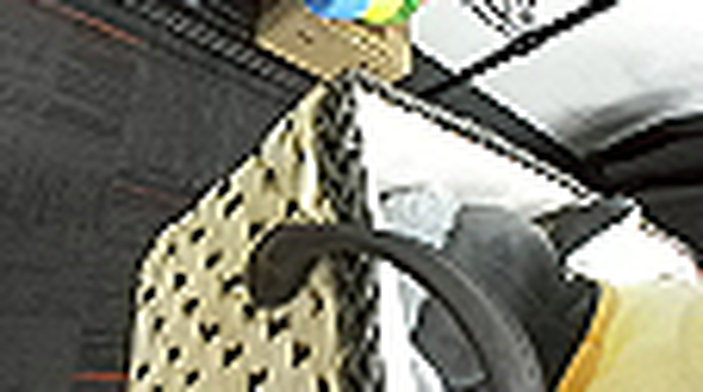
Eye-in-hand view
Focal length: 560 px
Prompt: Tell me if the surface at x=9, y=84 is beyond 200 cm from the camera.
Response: No

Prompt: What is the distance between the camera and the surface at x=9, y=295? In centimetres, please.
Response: About 87.8 cm

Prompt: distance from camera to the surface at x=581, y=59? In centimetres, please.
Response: About 167.8 cm

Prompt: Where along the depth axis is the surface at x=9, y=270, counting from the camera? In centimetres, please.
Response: About 88.9 cm

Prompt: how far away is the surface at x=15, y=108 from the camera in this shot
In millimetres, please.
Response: About 964 mm

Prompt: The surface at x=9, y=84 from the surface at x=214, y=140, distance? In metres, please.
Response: About 0.372 m

